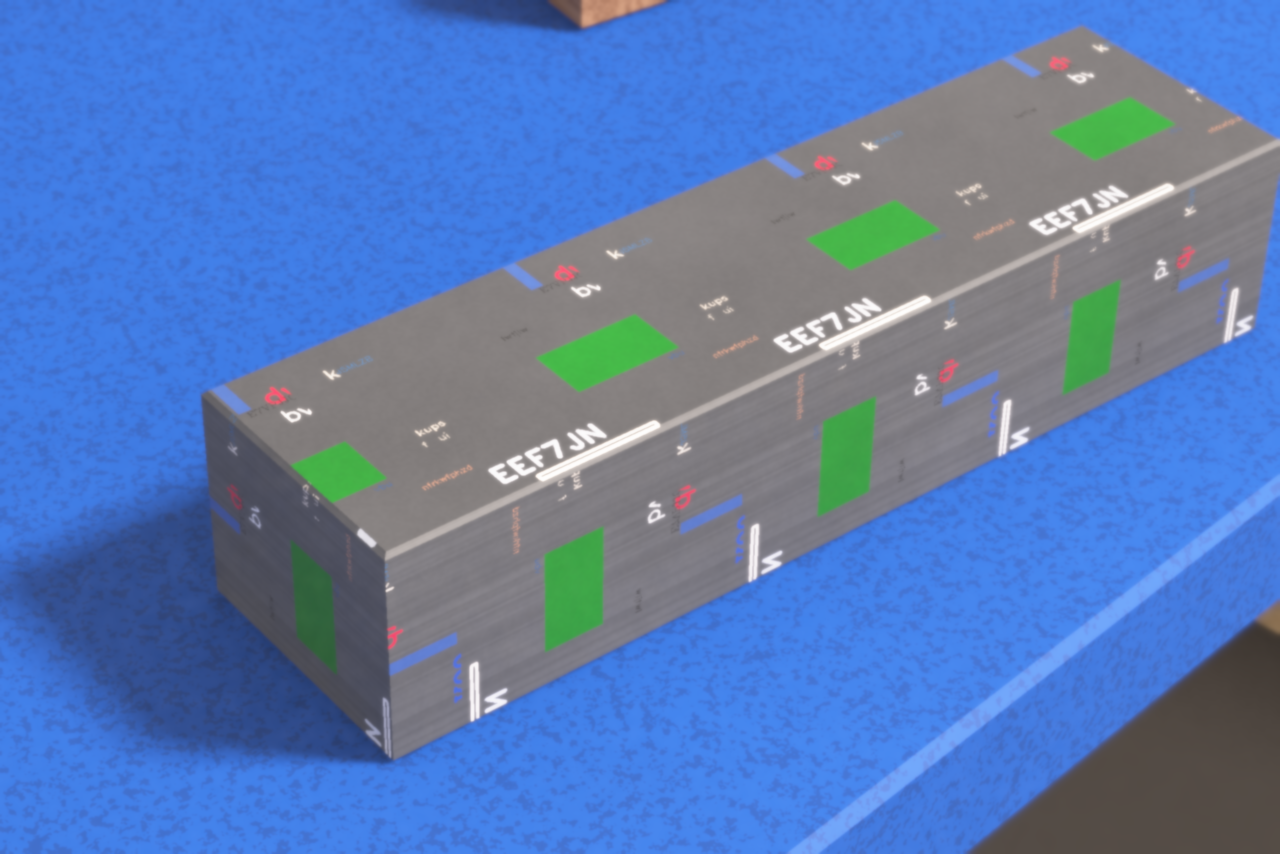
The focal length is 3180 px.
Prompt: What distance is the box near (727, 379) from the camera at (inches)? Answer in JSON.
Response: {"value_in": 18.6}

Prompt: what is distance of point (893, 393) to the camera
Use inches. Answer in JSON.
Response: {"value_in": 19.5}

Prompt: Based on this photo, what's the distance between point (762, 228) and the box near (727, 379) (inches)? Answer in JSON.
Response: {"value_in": 1.6}

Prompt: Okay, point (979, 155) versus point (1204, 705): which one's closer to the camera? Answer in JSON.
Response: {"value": "point (979, 155)"}

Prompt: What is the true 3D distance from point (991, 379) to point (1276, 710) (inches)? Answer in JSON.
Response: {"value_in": 44.6}

